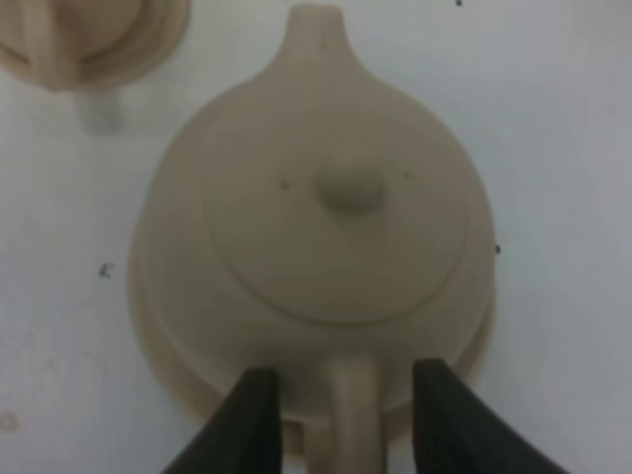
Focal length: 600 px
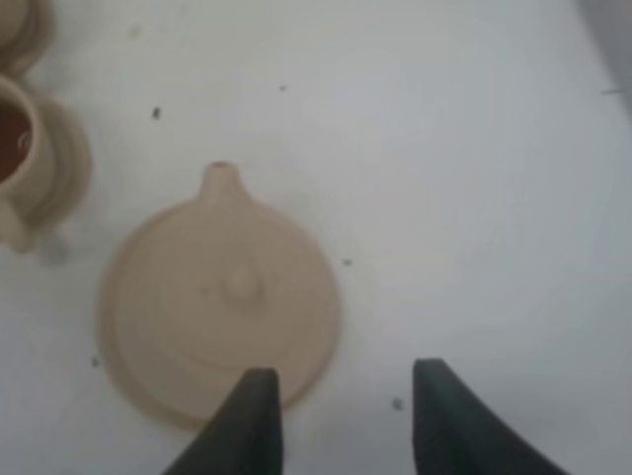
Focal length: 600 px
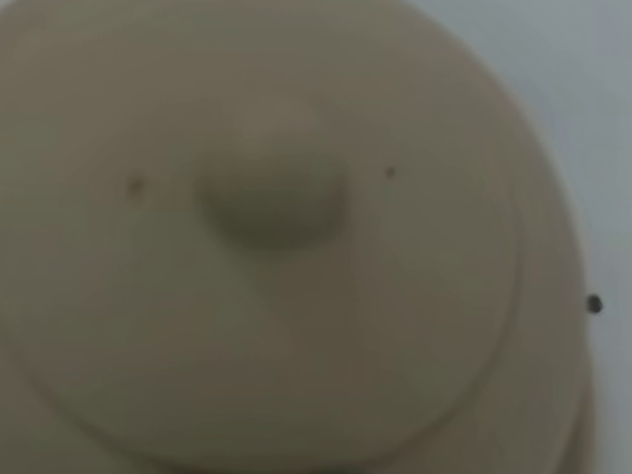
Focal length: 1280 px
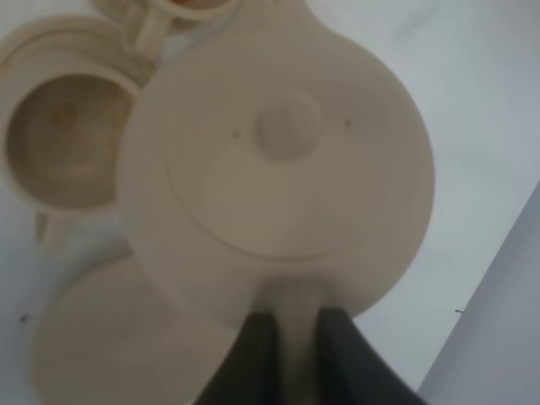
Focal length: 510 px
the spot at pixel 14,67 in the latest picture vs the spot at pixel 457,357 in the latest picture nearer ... The spot at pixel 14,67 in the latest picture
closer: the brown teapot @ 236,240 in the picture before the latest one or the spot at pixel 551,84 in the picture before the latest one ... The brown teapot @ 236,240 in the picture before the latest one
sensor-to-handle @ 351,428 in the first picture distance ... 4.5 in
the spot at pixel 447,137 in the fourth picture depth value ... 13.3 in
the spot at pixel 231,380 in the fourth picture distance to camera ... 3.4 in
